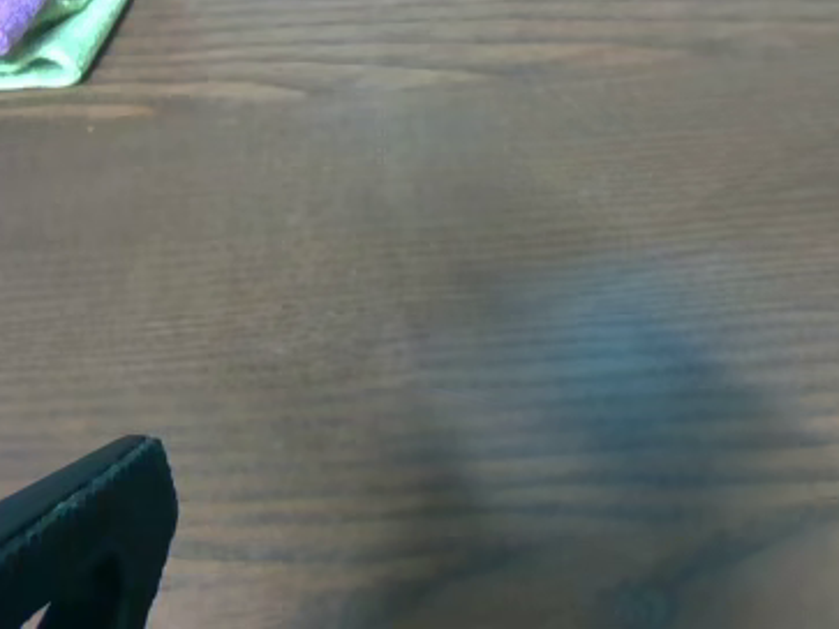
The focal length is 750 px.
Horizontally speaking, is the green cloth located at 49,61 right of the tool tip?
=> no
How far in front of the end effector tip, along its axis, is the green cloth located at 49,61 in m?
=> 0.233 metres
